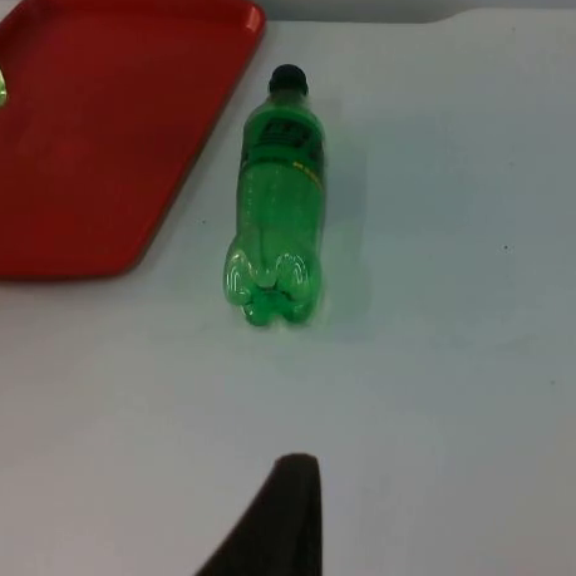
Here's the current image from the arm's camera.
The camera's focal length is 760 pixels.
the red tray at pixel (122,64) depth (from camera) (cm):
70
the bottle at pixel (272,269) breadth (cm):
6
